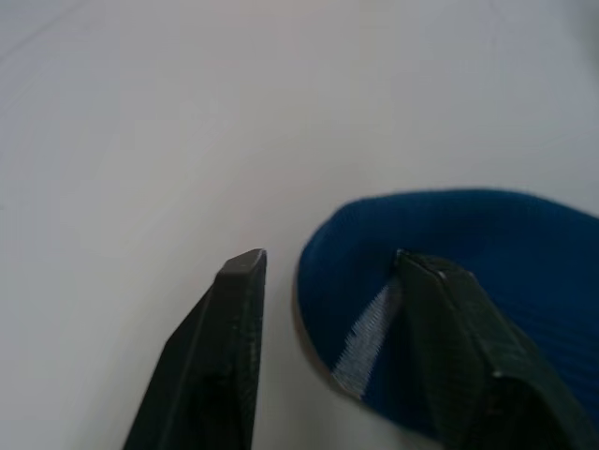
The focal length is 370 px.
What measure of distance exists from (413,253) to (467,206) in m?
0.022

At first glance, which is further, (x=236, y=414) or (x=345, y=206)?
(x=345, y=206)

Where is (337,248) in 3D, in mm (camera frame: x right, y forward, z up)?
(10, 100, -7)

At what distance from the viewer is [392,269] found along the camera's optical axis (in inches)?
3.97

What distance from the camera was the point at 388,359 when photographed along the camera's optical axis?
3.64 inches

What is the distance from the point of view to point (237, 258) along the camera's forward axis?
0.094 metres

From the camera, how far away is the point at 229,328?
64 millimetres

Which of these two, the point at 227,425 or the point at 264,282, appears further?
the point at 264,282

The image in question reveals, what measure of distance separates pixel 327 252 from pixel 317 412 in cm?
3.9

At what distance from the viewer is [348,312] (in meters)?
0.097

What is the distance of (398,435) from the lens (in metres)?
0.084

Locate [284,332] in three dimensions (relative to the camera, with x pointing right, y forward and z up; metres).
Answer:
(-0.004, 0.094, -0.028)

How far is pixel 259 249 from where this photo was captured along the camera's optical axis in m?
0.099

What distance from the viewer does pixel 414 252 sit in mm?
97

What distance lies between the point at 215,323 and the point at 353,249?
4.8 centimetres

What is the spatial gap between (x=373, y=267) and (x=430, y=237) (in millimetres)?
19

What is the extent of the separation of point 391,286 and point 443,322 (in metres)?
0.031

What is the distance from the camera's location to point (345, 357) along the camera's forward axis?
0.307 ft

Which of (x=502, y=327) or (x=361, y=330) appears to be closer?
(x=502, y=327)

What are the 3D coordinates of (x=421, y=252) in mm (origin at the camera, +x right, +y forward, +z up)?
(34, 103, -8)

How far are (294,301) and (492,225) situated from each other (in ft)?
0.191
